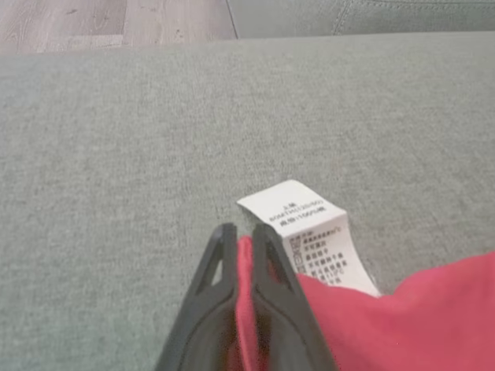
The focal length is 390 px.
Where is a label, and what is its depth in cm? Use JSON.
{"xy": [307, 220], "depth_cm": 13.0}
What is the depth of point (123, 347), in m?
0.112
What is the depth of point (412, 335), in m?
0.113
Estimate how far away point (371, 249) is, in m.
0.135
